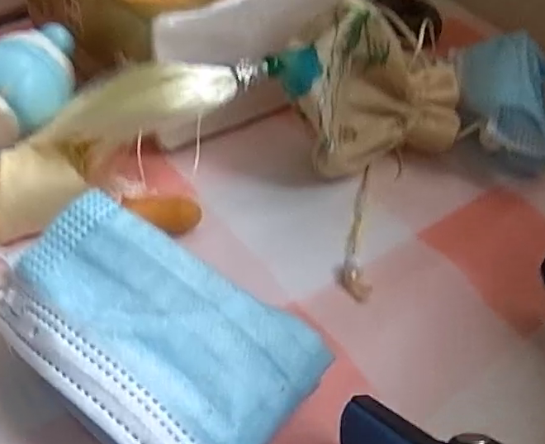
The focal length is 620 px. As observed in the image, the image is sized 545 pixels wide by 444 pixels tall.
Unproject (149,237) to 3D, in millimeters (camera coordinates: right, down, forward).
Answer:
(-32, 4, 161)

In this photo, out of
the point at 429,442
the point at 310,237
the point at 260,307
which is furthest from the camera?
the point at 310,237

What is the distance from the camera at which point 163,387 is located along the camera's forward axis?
0.452 feet

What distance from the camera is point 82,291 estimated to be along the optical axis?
0.487ft

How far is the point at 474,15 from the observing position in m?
0.376

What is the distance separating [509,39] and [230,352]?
0.206 m

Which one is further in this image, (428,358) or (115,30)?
(115,30)

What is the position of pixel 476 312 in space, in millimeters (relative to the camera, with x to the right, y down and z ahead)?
(70, 29, 199)

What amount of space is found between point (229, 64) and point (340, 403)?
13.1 cm

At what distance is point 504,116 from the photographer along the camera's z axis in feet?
0.748

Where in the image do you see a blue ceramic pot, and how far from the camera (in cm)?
(21,93), 20.6 cm

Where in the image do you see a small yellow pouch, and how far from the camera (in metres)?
(16,196), 0.183 metres

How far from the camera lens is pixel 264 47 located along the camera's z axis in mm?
237

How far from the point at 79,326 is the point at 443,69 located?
181 mm

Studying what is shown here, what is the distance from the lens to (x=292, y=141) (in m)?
0.254

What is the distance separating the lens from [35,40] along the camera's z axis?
0.216m

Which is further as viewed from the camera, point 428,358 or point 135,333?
point 428,358

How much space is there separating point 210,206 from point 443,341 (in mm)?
94

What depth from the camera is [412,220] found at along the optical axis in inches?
8.93
